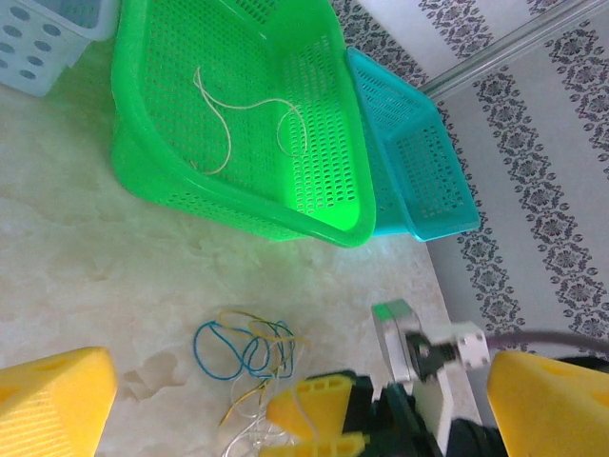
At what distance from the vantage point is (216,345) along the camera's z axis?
0.305 m

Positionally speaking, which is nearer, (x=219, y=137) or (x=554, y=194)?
(x=219, y=137)

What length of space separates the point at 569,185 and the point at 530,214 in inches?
3.09

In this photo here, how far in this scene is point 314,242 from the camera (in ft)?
1.494

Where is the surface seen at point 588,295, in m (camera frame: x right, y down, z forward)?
(0.494, 0.109, 0.630)

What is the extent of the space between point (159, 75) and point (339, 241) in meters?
0.227

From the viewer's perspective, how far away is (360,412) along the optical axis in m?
0.261

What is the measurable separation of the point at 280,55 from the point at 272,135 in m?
0.135

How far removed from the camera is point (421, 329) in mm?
211

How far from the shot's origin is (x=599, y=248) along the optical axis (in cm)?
62.4

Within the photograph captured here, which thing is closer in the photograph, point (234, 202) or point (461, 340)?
point (461, 340)

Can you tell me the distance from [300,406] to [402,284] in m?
0.374

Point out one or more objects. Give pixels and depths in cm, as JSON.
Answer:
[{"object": "bright green perforated plastic basket", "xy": [152, 143], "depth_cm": 20.6}, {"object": "teal perforated plastic basket", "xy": [420, 161], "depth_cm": 74.0}]

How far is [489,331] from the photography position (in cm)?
72.3

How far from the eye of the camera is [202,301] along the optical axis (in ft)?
1.013

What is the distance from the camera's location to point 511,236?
0.712 m

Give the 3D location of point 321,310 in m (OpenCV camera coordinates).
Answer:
(0.026, 0.089, 0.421)

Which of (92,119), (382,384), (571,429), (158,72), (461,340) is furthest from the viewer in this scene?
(382,384)
